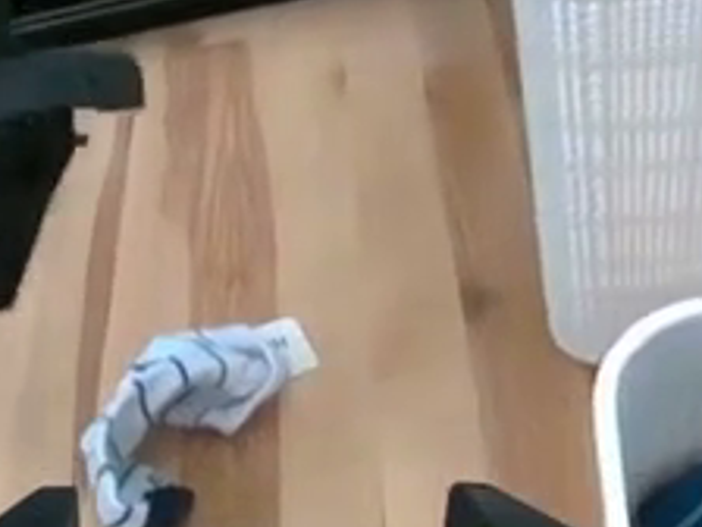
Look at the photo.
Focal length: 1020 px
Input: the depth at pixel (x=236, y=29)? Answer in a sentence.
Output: From where the picture was taken, pixel (x=236, y=29) is about 27.4 inches away.
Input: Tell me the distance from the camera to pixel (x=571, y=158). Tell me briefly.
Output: The image puts pixel (x=571, y=158) at a depth of 14.6 inches.
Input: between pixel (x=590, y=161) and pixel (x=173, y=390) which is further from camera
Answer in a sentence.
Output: Measured from the camera, the farther of pixel (x=590, y=161) and pixel (x=173, y=390) is pixel (x=173, y=390).
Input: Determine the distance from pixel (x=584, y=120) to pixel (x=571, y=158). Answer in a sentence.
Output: The direct distance between pixel (x=584, y=120) and pixel (x=571, y=158) works out to 0.7 inches.
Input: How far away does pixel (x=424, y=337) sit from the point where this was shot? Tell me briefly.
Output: From the lens, pixel (x=424, y=337) is about 19.2 inches away.
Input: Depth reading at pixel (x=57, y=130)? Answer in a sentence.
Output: As far as I can tell, pixel (x=57, y=130) is 15.7 inches from the camera.
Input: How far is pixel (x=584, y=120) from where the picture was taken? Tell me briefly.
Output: The distance from the camera to pixel (x=584, y=120) is 14.0 inches.
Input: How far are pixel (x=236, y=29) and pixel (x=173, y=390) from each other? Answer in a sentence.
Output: Pixel (x=173, y=390) lies at a distance from pixel (x=236, y=29) of about 13.4 inches.
